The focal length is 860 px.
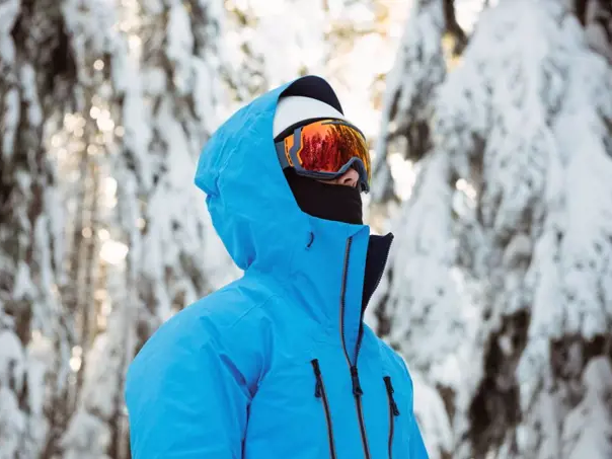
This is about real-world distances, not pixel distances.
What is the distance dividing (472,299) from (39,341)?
2479 millimetres

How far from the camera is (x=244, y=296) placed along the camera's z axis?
1.40 meters

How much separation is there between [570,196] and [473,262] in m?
1.06

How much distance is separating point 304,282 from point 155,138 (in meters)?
4.31

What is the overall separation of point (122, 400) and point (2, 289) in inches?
42.9

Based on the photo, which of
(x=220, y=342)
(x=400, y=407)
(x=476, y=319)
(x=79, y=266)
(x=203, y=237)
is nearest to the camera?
(x=220, y=342)

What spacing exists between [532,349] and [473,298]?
1.28 metres

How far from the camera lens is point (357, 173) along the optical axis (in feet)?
5.22

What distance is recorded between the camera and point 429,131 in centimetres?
490

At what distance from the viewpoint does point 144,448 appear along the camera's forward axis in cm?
124

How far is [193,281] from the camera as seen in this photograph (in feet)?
17.9

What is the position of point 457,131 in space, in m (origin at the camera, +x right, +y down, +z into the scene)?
(0.74, -0.48, 4.22)

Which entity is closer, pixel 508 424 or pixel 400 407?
pixel 400 407

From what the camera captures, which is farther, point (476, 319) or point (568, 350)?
point (476, 319)

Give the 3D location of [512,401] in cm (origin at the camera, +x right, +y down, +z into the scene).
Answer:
(93, 78, 388)

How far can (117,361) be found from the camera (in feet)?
17.5

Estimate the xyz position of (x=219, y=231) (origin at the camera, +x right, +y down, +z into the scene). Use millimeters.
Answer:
(-157, 4, 1559)

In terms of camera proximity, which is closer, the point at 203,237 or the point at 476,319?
the point at 476,319

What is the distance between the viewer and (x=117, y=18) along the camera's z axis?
5298mm

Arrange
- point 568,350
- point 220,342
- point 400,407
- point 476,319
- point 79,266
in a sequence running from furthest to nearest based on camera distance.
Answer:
point 79,266, point 476,319, point 568,350, point 400,407, point 220,342

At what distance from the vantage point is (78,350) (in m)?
9.06

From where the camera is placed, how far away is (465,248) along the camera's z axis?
15.3ft

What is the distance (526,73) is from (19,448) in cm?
317
